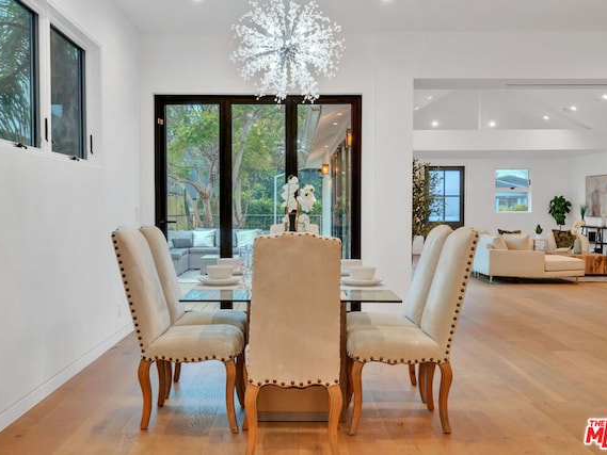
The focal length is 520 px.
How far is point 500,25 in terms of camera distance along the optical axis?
16.7 ft

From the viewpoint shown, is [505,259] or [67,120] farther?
[505,259]

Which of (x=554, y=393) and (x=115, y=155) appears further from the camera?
(x=115, y=155)

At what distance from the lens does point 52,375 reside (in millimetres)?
3236

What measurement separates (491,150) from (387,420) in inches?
407

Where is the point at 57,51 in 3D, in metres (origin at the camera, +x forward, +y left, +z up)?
(3.66, 1.76, 1.26)

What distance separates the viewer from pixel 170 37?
5.36m

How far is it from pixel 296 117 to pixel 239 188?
0.97 m

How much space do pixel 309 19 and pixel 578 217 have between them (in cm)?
1202

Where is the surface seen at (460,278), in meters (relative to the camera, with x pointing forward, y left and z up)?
(2.52, -0.76, -0.25)

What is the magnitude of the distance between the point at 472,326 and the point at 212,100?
355cm

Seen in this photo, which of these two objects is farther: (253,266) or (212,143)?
(212,143)

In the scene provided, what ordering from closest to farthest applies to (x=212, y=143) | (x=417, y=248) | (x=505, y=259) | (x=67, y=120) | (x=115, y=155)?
(x=67, y=120), (x=115, y=155), (x=212, y=143), (x=505, y=259), (x=417, y=248)

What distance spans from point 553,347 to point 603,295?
344cm

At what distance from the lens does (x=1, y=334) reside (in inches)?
104

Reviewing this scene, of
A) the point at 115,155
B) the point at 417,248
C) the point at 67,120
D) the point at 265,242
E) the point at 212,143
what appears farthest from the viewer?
the point at 417,248

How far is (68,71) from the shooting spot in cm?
387

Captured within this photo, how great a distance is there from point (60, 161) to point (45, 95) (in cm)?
43

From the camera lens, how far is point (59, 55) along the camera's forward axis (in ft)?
12.1

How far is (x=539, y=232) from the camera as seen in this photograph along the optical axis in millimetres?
11318

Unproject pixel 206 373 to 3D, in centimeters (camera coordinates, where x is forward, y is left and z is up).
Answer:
(365, 69, -103)

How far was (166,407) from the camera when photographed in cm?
298

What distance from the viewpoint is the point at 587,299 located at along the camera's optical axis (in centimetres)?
683
